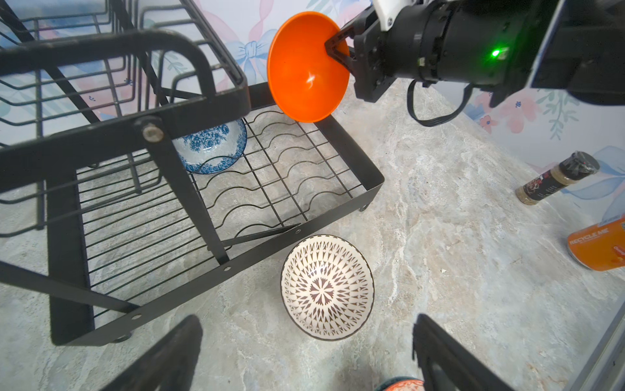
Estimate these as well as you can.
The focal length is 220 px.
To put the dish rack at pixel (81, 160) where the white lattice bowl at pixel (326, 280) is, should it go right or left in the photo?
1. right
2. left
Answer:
1
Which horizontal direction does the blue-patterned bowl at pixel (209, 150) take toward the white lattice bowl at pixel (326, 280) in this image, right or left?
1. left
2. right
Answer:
2
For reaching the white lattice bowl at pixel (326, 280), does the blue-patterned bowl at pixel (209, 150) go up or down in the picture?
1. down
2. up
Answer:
1
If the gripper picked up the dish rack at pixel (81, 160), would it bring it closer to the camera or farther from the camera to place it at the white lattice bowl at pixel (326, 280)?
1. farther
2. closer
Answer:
1
